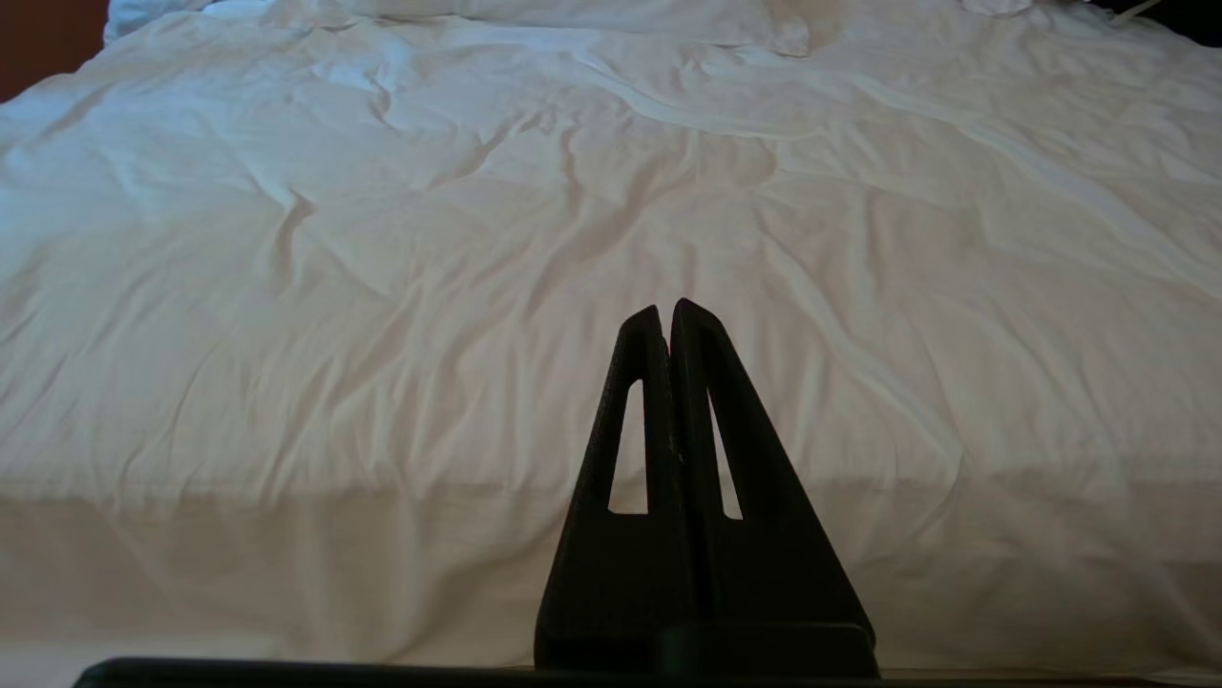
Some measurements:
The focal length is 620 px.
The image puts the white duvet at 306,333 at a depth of 438 millimetres.
